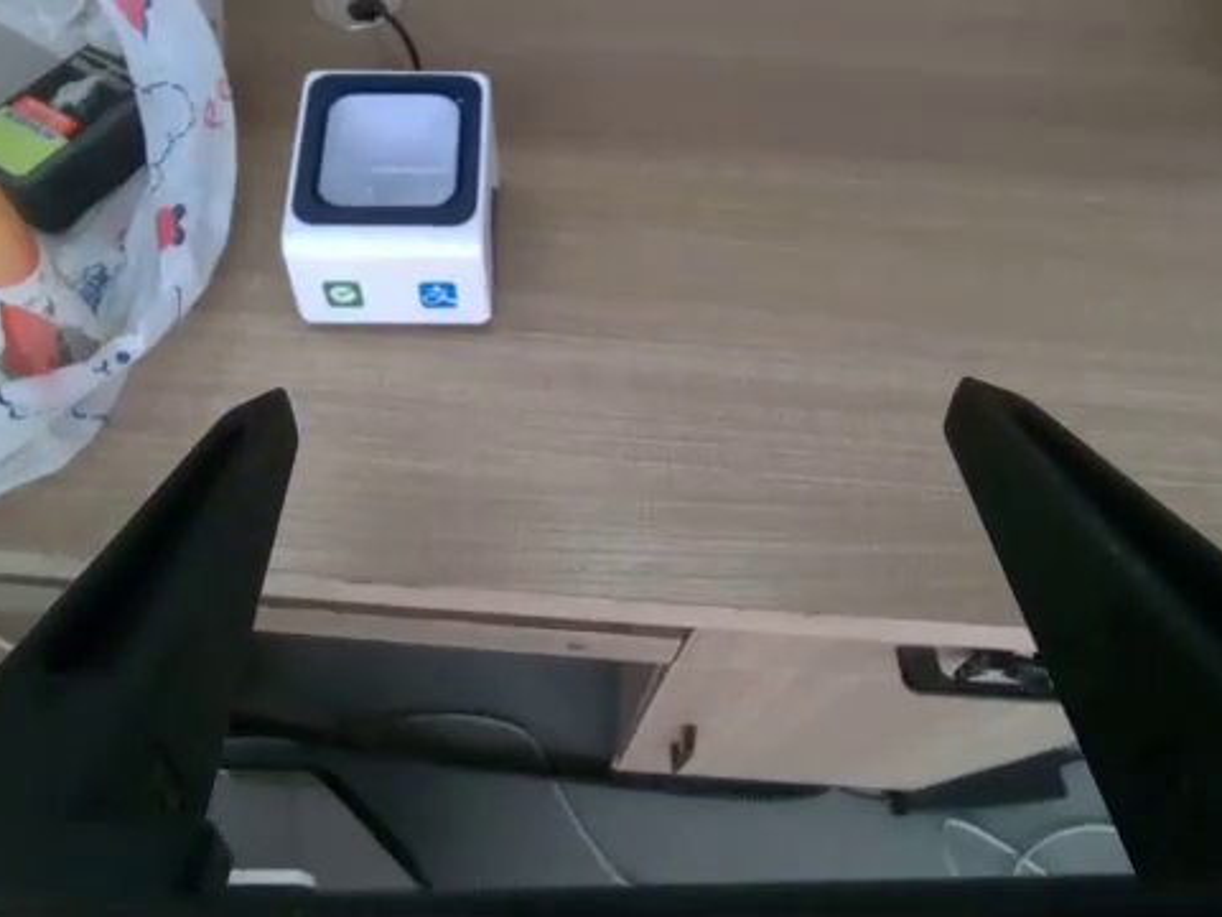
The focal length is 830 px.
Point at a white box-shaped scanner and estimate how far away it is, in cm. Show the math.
Position in the image: (393, 174)
Opposite edges: (388, 321), (393, 71)
Size in pixels = √((393 − 388)² + (321 − 71)²) = 250 px
Physical size ≈ 12.4 cm
Depth = focal length × physical size ÷ size in pixels = 830 × 12.4 ÷ 250 = 41.2 cm
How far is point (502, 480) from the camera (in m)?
0.39
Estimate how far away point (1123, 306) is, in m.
0.45
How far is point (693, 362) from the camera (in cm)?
42.3
